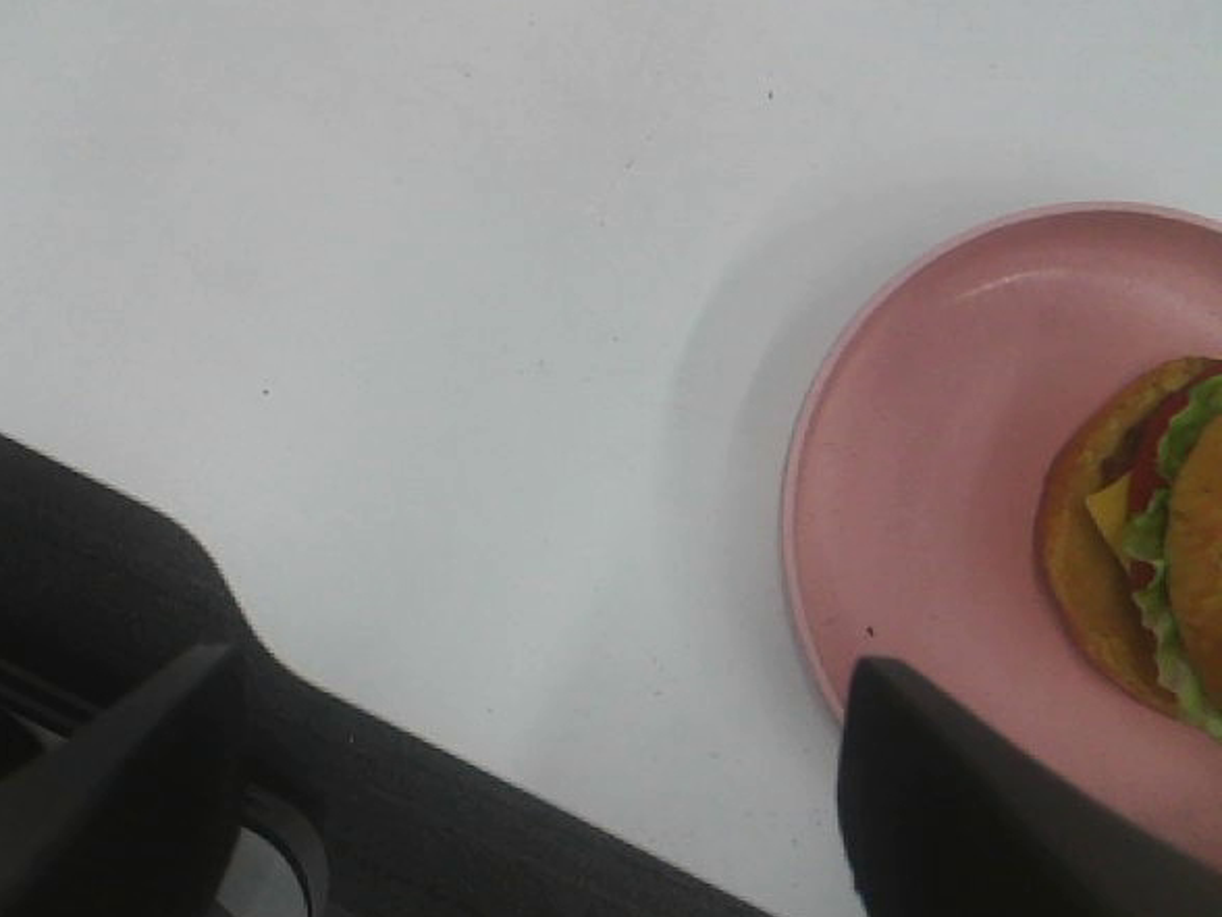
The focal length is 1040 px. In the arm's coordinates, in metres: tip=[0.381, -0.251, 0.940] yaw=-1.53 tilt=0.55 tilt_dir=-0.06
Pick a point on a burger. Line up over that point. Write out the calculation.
Burger: pixel (1150, 543)
Going straight down, the gripper lands at: (502, 675)
Offset right in the picture: about 0.168 m
Offset up in the picture: about 0.036 m
Picture right, in the arm's axes = (cos(yaw), sin(yaw)) = (cos(-1.53), sin(-1.53)) = (0.041, -0.999)
Picture up, in the arm's axes = (-sin(yaw), cos(yaw)) = (0.999, 0.041)
Move = offset right * picture right + offset up * picture up = 0.168 * (0.041, -0.999) + 0.036 * (0.999, 0.041) = (0.043, -0.166) m
Goal = tip + move = (0.381, -0.251) + (0.043, -0.166) = (0.424, -0.417) m
Length of the move = sqrt(0.043^2 + (-0.166)^2) = 0.171 m
Already lined up (within 0.02 m)? 0.171 >= 0.02, so no
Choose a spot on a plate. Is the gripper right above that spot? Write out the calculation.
Plate: pixel (952, 473)
Going straight down, the gripper lands at: (502, 675)
Offset right in the picture: about 0.138 m
Offset up in the picture: about 0.061 m
Picture right, in the arm's axes = (cos(yaw), sin(yaw)) = (cos(-1.53), sin(-1.53)) = (0.041, -0.999)
Picture up, in the arm's axes = (-sin(yaw), cos(yaw)) = (0.999, 0.041)
Move = offset right * picture right + offset up * picture up = 0.138 * (0.041, -0.999) + 0.061 * (0.999, 0.041) = (0.067, -0.135) m
Goal = tip + move = (0.381, -0.251) + (0.067, -0.135) = (0.448, -0.386) m
Length of the move = sqrt(0.067^2 + (-0.135)^2) = 0.151 m
Lined up (within 0.02 m)? 0.151 >= 0.02, so no
